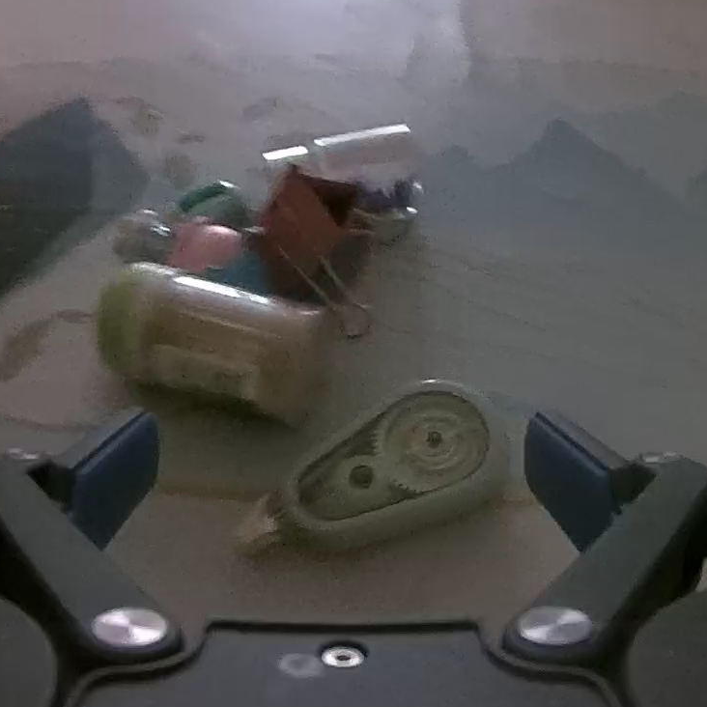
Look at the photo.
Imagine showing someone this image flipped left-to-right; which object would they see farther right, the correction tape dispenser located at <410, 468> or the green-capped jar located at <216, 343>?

The green-capped jar.

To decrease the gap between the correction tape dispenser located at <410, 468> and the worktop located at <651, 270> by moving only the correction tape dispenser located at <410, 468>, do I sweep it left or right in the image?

Right.

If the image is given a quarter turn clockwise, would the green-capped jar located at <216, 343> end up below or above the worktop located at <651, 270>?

Above.

